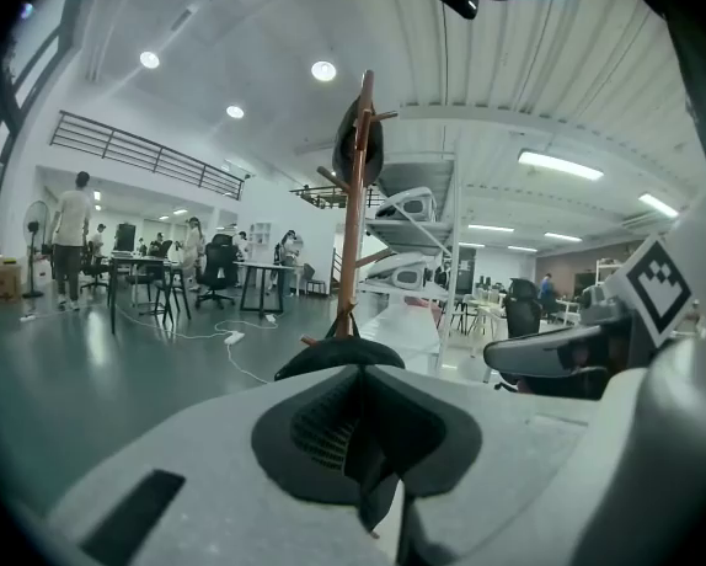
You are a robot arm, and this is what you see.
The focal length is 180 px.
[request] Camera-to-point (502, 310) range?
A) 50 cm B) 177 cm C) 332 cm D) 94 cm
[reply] B
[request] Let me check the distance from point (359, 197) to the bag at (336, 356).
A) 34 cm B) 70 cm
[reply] A
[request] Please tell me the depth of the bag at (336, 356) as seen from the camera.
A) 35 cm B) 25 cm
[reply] A
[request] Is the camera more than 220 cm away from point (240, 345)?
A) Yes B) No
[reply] B
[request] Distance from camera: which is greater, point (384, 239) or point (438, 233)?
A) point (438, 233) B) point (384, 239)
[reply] B
